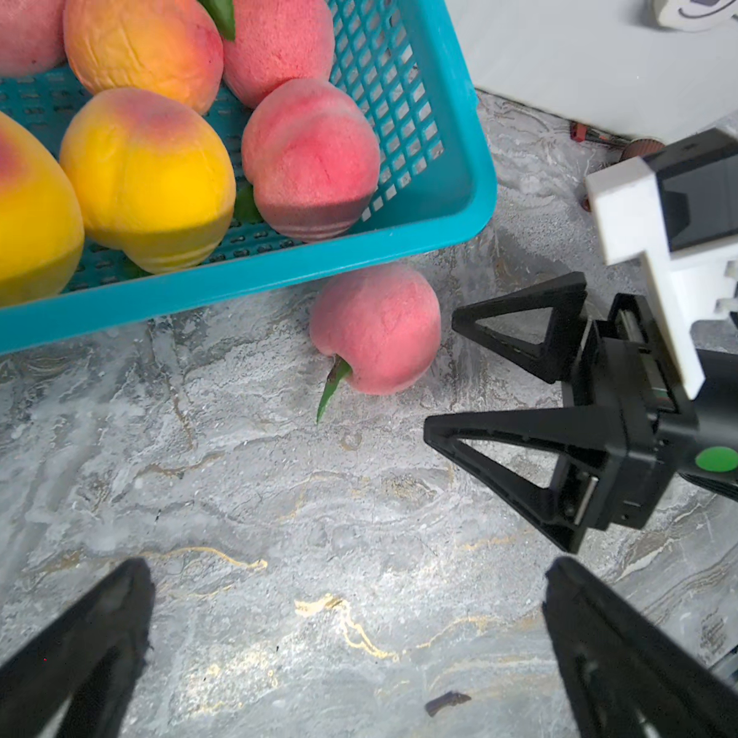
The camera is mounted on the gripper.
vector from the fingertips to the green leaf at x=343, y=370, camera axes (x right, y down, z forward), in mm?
(-5, -39, 146)
